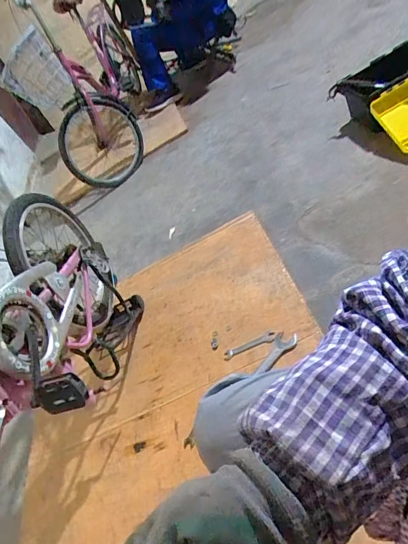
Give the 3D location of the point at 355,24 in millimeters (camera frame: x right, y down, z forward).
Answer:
(852, -1396, 2198)

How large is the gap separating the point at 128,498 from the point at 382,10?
266.6 centimetres

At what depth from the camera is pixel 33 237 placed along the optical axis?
110.3 centimetres

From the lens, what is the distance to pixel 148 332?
1.302m

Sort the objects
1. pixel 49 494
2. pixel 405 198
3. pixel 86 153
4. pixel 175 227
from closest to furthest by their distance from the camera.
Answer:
pixel 49 494
pixel 405 198
pixel 175 227
pixel 86 153

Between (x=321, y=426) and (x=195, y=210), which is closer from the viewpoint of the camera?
(x=321, y=426)

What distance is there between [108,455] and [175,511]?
93.7 cm

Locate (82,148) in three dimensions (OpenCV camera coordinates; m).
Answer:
(-0.782, -0.796, 2.521)

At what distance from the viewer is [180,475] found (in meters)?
0.982

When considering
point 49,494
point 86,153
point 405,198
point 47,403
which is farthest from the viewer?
point 86,153

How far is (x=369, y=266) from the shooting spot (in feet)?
3.672

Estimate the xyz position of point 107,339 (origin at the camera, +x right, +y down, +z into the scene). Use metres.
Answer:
(-0.298, 0.208, 1.199)

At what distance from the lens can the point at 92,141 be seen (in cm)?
242.1

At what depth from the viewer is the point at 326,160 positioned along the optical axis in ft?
5.055

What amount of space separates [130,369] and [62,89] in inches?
53.28

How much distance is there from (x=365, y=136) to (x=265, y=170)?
397mm

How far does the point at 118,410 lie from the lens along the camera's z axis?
1.161m

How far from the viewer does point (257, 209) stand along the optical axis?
1481 mm

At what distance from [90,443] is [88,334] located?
0.334m

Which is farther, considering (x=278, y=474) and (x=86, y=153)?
(x=86, y=153)

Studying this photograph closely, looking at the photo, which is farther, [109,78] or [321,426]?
[109,78]

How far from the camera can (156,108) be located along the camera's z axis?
269.0 cm

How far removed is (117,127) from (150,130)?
8.58 inches
